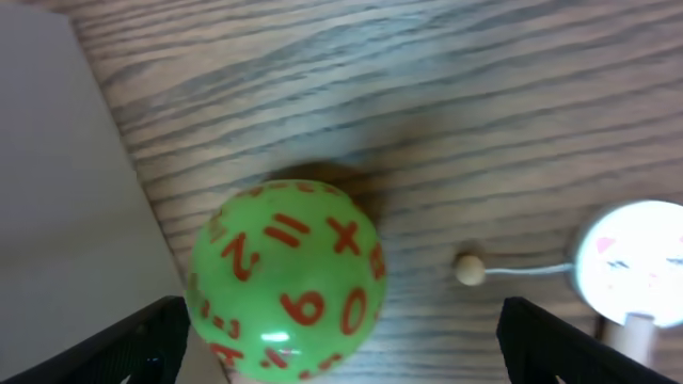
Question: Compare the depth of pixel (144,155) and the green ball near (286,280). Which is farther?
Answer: It would be pixel (144,155).

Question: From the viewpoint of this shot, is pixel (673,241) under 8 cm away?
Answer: nope

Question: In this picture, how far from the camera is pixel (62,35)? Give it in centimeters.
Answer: I'd say 13.3 cm.

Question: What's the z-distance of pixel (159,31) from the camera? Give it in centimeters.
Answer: Roughly 14.0 cm from the viewpoint.

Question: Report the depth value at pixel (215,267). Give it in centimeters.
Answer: Looks like 9.3 cm.

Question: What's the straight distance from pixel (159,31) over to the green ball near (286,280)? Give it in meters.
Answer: Somewhere around 0.118 m.

